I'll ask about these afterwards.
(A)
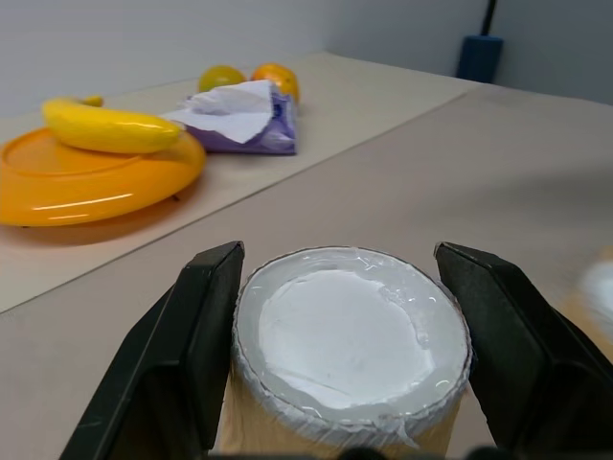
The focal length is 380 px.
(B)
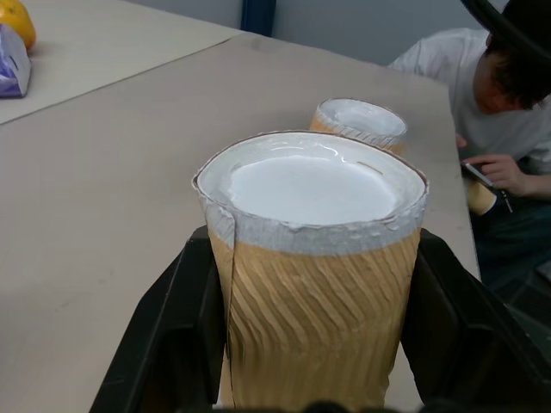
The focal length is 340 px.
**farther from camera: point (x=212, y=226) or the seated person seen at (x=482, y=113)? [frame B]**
The seated person seen at (x=482, y=113), I'd say.

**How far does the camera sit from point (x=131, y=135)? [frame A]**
Around 28.1 cm.

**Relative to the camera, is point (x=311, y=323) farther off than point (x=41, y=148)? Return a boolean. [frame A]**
False

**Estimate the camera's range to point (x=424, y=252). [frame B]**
7.4 cm from the camera.

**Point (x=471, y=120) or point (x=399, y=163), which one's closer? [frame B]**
Point (x=399, y=163) is nearer.

